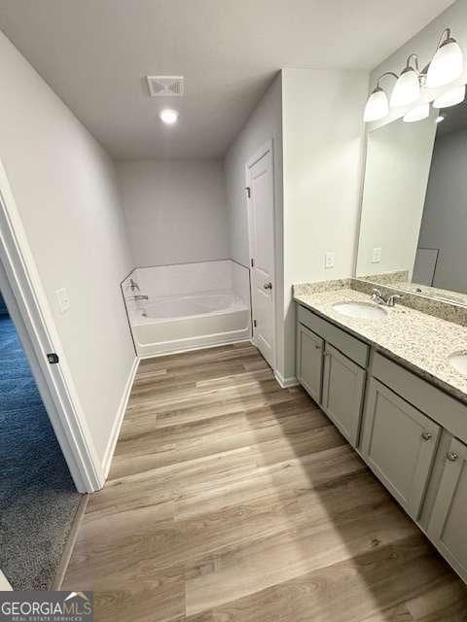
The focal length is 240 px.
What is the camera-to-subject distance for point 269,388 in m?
2.27

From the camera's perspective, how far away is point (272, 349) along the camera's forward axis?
7.98 ft

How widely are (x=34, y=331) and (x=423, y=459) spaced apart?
181 cm

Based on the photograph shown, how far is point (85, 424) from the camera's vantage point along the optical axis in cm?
138

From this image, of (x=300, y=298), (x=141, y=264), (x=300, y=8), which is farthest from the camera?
(x=141, y=264)

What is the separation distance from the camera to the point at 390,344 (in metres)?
1.18

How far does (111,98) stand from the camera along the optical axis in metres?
1.75

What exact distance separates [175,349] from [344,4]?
118 inches

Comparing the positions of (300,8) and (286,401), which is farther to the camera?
(286,401)

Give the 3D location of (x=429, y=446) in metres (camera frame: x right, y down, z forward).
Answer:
(0.81, 0.56, 1.00)

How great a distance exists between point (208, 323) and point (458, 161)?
99.7 inches

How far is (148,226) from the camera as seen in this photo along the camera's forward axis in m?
3.55

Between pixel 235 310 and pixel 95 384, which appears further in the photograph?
pixel 235 310

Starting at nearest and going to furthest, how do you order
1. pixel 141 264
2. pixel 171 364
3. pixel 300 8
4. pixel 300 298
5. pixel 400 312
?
pixel 300 8 < pixel 400 312 < pixel 300 298 < pixel 171 364 < pixel 141 264

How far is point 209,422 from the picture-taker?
1.93 m

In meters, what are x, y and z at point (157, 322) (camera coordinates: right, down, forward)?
(-0.93, 0.14, 2.98)

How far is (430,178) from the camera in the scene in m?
1.47

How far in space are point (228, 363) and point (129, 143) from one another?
104 inches

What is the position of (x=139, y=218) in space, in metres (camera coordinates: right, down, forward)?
(-1.35, -1.33, 3.50)

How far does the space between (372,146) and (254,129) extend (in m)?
0.99

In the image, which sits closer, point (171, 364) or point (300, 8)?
point (300, 8)

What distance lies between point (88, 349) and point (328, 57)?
7.77ft

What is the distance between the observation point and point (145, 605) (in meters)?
1.00
